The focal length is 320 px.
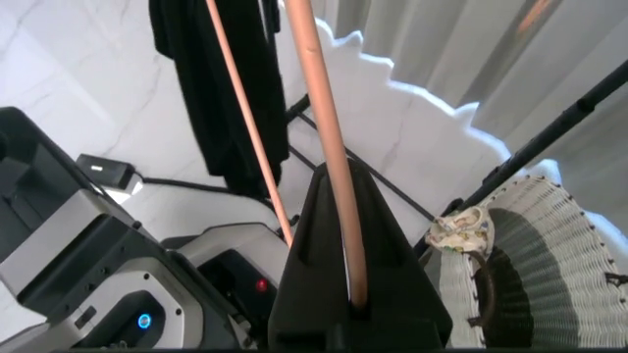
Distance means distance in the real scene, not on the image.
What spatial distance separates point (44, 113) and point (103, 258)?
4.417ft

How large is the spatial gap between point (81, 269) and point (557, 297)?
1.004 m

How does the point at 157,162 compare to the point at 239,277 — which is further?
the point at 157,162

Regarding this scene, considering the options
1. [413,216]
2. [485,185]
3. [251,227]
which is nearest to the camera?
[485,185]

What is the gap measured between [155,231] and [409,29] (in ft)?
3.837

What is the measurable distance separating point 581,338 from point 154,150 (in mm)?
1436

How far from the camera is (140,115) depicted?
1.334 meters

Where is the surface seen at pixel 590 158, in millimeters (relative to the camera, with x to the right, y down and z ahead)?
(833, -53, 926)

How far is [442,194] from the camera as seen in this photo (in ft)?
3.897

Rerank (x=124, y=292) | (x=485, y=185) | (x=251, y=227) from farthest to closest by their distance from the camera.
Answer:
(x=251, y=227), (x=485, y=185), (x=124, y=292)

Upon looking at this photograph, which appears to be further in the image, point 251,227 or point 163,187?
point 163,187

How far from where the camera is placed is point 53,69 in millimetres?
1454

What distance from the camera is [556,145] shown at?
0.968 meters

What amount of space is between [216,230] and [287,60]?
2.987ft

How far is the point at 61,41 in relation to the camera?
1522 mm

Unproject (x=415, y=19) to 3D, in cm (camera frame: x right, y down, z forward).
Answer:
(35.7, -53.7, 107.0)

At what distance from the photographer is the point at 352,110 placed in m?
1.348

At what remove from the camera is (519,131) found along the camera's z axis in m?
1.057

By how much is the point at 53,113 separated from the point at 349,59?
1320mm

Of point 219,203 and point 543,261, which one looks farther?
point 219,203

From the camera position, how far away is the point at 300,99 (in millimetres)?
1326

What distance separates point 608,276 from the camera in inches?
25.24

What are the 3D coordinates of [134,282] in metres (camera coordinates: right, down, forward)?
(-0.215, 0.130, 0.383)
